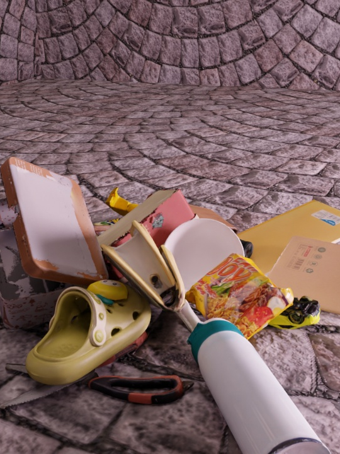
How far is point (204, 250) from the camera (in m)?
0.824
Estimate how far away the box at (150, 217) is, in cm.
88.6
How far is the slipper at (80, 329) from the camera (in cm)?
68.3
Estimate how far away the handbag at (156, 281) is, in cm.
74.1
